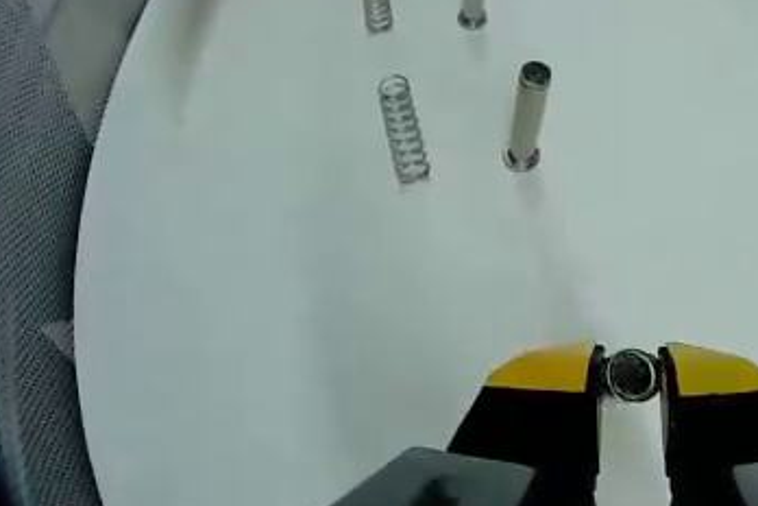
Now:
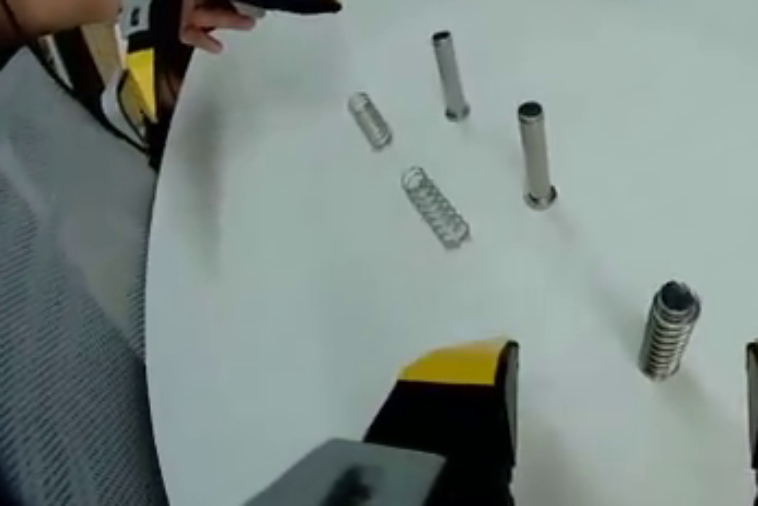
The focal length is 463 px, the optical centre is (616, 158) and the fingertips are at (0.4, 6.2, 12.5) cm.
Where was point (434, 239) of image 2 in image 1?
[390, 166]
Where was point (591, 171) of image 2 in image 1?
[587, 143]
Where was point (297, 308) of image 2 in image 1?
[231, 198]
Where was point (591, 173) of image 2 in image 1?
[587, 145]
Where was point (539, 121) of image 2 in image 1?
[543, 88]
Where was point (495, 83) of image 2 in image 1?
out of view
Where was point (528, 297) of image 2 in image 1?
[471, 271]
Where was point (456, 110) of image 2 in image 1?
[471, 16]
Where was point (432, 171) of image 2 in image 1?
[416, 85]
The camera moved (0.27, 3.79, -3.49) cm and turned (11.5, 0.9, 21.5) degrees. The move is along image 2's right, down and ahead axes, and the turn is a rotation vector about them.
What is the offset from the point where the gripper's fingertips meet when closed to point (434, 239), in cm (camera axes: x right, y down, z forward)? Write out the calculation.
In image 1: (390, 166)
Lens distortion: large, but it has little effect on this depth
Without the rotation = (390, 166) rotated by (-11.5, -0.9, -21.5) degrees = (409, 348)
Shift in y = 348 − 239 = 109 px
Pixels from centre = 348 − 158 = 190 px
Depth = (focal length × move down − pixels from centre × move ahead) / shift = (463 × 3.79 − 190 × (-3.49)) / 109 = (1754.77 − (-663.1)) / 109 = 2417.87 / 109 = 22.2 cm
Right of the camera ≈ -9.3 cm
Down from the camera ≈ 4.1 cm
Offset = (right, down, depth) − fingertips = (-9.3, 4.1, 22.2) − (0.4, 6.2, 12.5) = (-9.7, -2.1, 9.7) cm
Would the fingertips close on that exact spot? no
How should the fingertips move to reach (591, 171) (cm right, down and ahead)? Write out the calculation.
In image 1: (587, 143)
Lens distortion: small
Without the rotation = (587, 143) rotated by (-11.5, -0.9, -21.5) degrees = (593, 248)
Shift in y = 248 − 171 = 77 px
Pixels from centre = 248 − 158 = 90 px
Depth = (focal length × move down − pixels from centre × move ahead) / shift = (463 × 3.79 − 90 × (-3.49)) / 77 = (1754.77 − (-314.1)) / 77 = 2068.87 / 77 = 26.9 cm
Right of the camera = (x − centre x) × depth / focal length = (591 − 616) × 26.9 / 463 = -1.5 cm
Down from the camera = (y − centre y) × depth / focal length = (171 − 158) × 26.9 / 463 = 0.8 cm
Offset = (right, down, depth) − fingertips = (-1.5, 0.8, 26.9) − (0.4, 6.2, 12.5) = (-1.9, -5.4, 14.4) cm
Would the fingertips close on that exact spot? no
